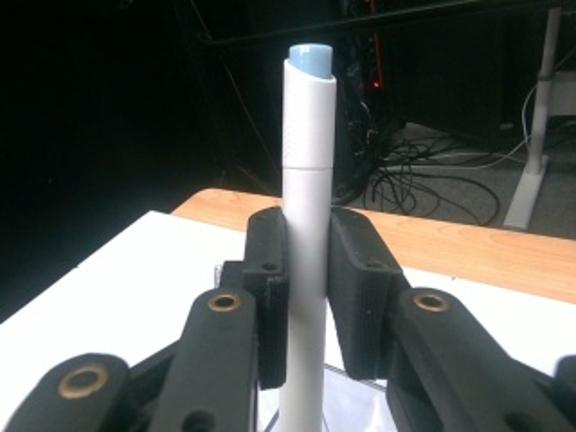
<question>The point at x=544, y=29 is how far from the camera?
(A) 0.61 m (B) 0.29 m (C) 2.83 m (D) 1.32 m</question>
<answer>(D) 1.32 m</answer>
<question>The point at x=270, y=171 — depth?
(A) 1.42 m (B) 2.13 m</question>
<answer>(A) 1.42 m</answer>
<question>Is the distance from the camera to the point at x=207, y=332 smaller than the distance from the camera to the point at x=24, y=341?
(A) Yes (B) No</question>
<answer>(A) Yes</answer>
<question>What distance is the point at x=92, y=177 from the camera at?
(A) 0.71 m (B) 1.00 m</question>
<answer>(B) 1.00 m</answer>
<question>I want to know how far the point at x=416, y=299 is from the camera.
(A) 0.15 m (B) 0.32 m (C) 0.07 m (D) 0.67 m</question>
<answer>(C) 0.07 m</answer>
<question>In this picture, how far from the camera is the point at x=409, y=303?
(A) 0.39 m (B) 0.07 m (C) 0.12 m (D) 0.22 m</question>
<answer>(B) 0.07 m</answer>
